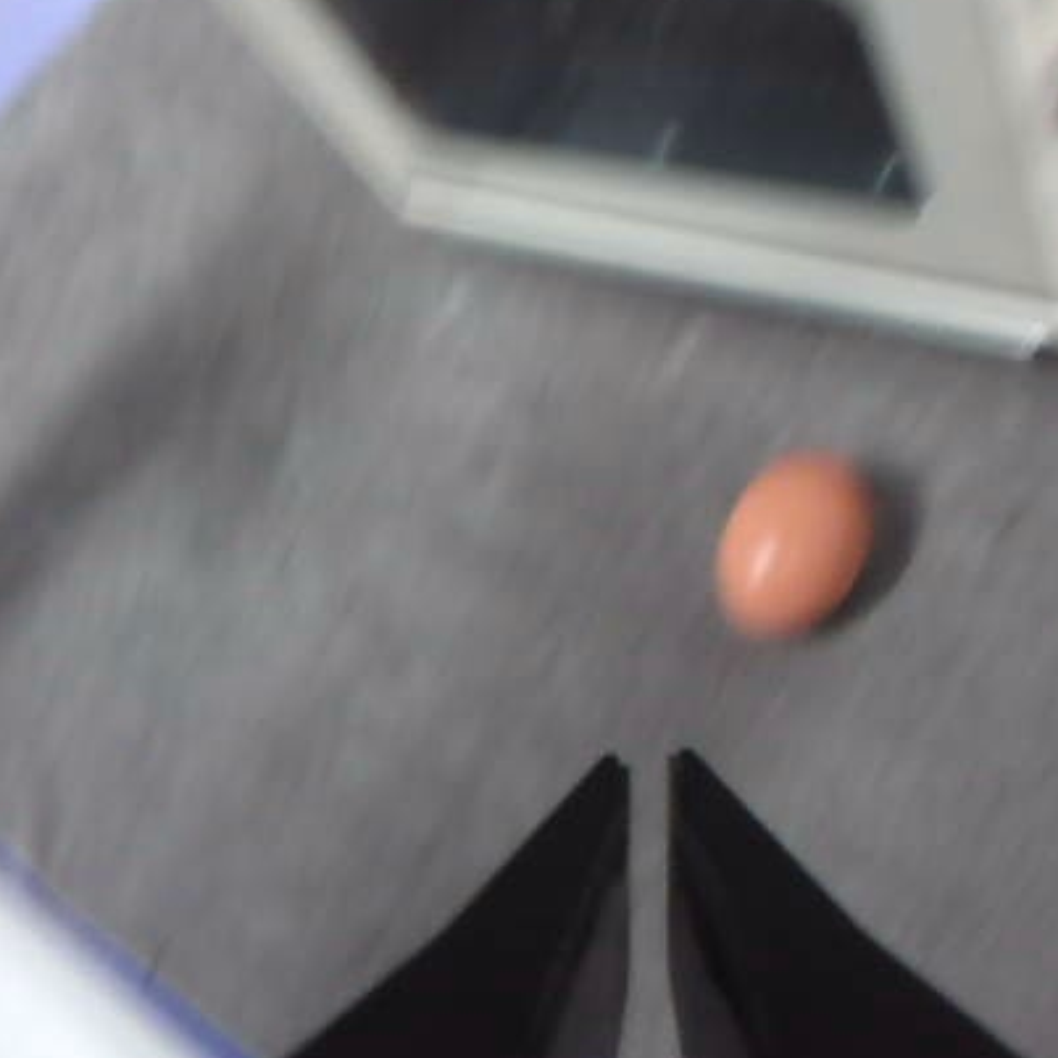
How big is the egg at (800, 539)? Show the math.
True size ≈ 6.2 cm
Edge pixels: (753, 634), (842, 455)
Size in pixels = √((842 − 753)² + (634 − 455)²) = 200 px
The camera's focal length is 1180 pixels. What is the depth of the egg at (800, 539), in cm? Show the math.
Depth = focal length × true size / size in pixels = 1180 × 6.2 / 200 = 36.6 cm
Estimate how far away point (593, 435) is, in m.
0.446
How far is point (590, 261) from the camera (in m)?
0.497
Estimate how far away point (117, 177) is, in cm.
68.6
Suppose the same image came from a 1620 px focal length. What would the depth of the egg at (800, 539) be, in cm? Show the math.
Depth = focal length × true size / size in pixels = 1620 × 6.2 / 200 = 50.2 cm
